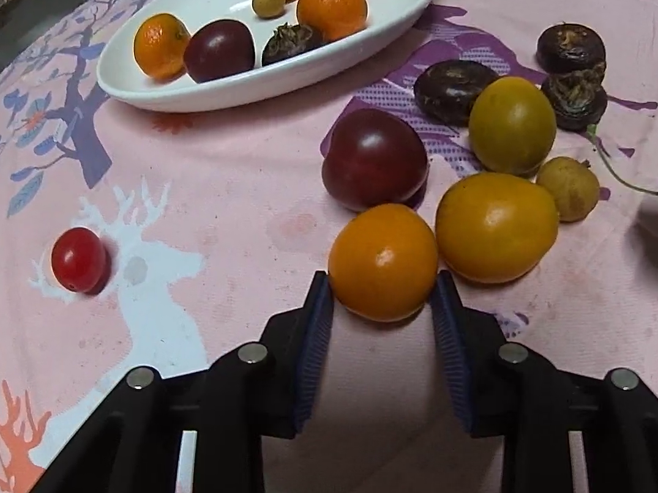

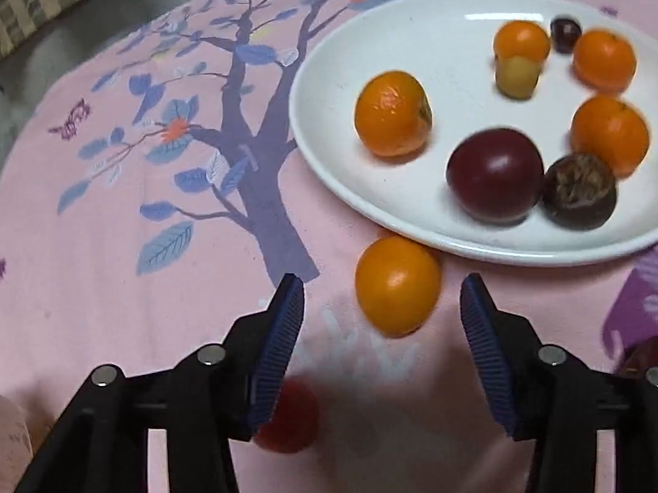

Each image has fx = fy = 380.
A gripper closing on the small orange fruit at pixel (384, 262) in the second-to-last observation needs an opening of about three centimetres.
